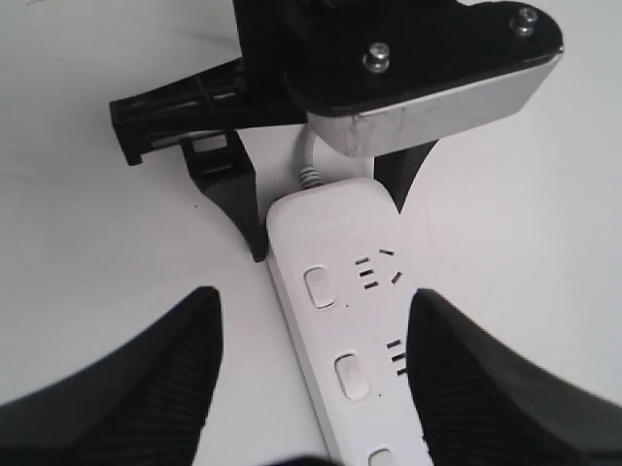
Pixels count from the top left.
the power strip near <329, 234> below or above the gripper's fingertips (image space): Above.
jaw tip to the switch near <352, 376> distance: 4 inches.
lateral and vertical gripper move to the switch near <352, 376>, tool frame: Right by 1 inch and down by 3 inches.
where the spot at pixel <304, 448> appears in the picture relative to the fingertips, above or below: Below.
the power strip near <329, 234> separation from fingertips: 5 inches.
